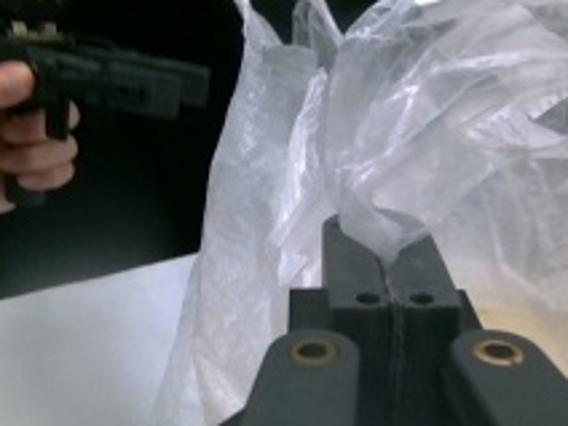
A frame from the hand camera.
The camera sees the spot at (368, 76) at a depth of 14 centimeters.
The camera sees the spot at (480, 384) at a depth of 6 centimeters.
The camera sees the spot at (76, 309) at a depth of 51 centimeters.
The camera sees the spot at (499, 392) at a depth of 6 centimeters.
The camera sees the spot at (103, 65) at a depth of 36 centimeters.
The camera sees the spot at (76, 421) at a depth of 40 centimeters.
